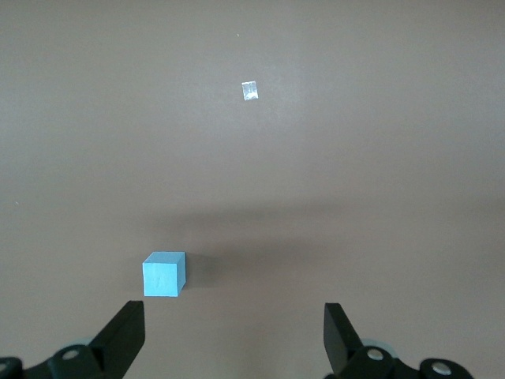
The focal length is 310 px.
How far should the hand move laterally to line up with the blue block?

Left 5.7 inches

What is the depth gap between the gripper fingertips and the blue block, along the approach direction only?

Around 13.7 inches

